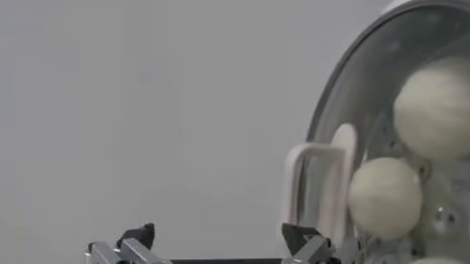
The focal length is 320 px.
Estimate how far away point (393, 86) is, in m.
0.323
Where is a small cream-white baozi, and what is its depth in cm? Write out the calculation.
Position in the image: (384, 187)
Edge pixels: (385, 158), (385, 239)
Apparent size = 239 - 158 = 81 px
Actual size ~ 7.7 cm
Distance from the camera = focal length * actual size / apparent size = 320 * 7.7 / 81 = 30.4 cm
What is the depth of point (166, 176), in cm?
56.4
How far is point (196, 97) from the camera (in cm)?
56.6
